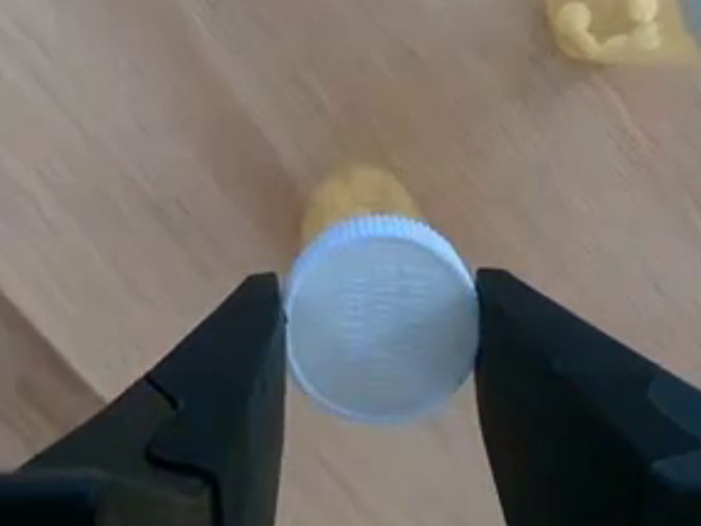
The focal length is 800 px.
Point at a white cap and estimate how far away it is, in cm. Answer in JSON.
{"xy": [378, 317], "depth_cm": 9.9}
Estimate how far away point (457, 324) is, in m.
0.099
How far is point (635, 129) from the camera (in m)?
0.165
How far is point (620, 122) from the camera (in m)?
0.164
